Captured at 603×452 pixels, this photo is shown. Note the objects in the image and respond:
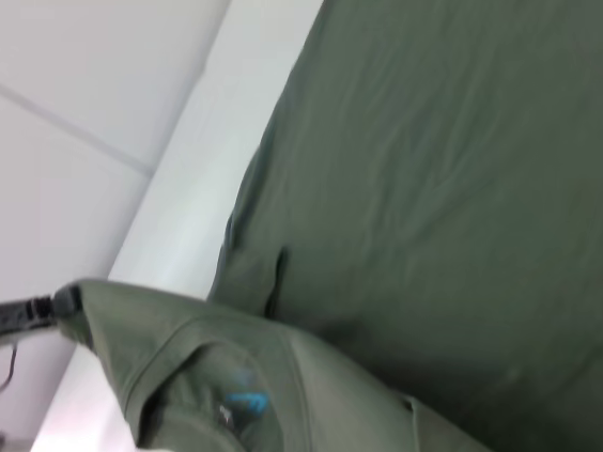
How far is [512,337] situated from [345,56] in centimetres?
35.3

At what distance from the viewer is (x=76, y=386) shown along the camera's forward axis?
2.686 feet

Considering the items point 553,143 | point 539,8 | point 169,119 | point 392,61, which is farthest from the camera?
point 169,119

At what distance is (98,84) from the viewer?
0.92 m

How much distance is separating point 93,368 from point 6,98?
0.37 meters

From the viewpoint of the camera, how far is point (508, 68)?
410 mm

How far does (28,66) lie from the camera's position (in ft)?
2.85

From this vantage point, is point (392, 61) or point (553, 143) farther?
point (392, 61)

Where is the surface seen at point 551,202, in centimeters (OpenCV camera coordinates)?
(13.0, -1.2, 33.9)

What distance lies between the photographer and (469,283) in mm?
360

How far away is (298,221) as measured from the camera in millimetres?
539

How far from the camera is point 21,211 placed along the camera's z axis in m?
0.87

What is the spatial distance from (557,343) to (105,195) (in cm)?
74.7

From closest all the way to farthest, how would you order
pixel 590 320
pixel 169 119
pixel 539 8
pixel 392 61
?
pixel 590 320, pixel 539 8, pixel 392 61, pixel 169 119

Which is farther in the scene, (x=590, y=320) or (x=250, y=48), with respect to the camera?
(x=250, y=48)

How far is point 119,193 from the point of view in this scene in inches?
36.88

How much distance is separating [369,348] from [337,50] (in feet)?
1.06

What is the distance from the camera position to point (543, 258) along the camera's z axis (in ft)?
1.07

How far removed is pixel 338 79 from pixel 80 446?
1.591 ft

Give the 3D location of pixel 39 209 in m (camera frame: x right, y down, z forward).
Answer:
(-0.355, -0.022, 0.883)

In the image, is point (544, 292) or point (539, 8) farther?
point (539, 8)

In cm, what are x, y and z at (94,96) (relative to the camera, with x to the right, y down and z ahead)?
(-29.0, -18.1, 91.5)

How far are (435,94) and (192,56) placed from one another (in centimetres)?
61.3
